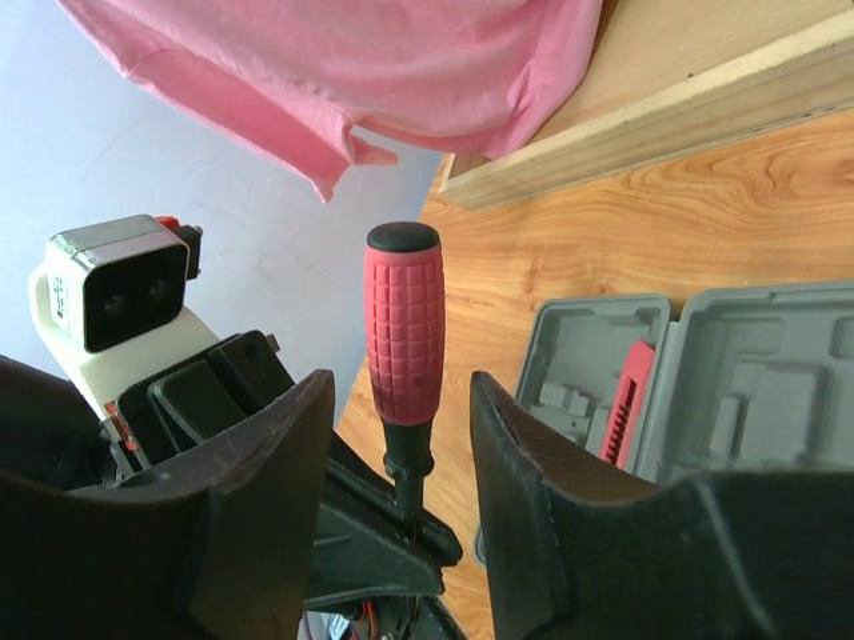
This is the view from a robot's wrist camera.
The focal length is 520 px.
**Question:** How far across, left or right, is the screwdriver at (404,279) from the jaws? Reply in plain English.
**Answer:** The lateral offset of the screwdriver from the gripper fingertips is 2 mm to the right.

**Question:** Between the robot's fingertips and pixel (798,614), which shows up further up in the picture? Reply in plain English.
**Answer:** In the picture, the robot's fingertips appear further up.

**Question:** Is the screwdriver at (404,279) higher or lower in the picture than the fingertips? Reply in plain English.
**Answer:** The screwdriver at (404,279) is higher in the picture.

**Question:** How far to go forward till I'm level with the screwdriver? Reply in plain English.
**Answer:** The forward offset of the screwdriver from the gripper's fingertips along the gripper's pointing direction is 10 mm.

